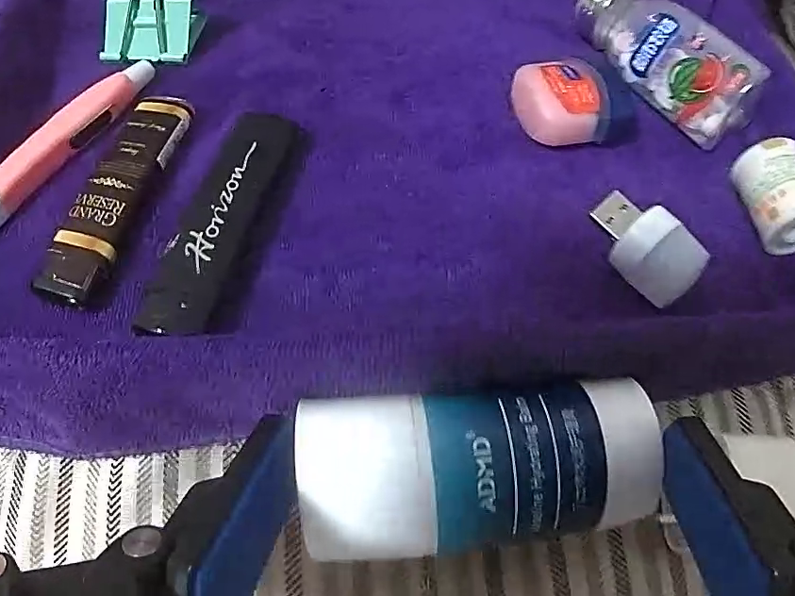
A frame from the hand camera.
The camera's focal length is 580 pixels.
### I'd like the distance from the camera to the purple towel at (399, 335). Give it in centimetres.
11.4 cm.

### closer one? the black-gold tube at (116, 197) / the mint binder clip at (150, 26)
Looks like the black-gold tube.

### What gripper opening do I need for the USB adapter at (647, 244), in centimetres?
2.2 cm or so.

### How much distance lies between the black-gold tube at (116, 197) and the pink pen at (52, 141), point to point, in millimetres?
Around 43 mm.

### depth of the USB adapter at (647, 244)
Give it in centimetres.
It's 15.3 cm away.

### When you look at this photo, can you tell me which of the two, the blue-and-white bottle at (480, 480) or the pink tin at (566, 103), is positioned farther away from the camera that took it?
The pink tin is the farther one.

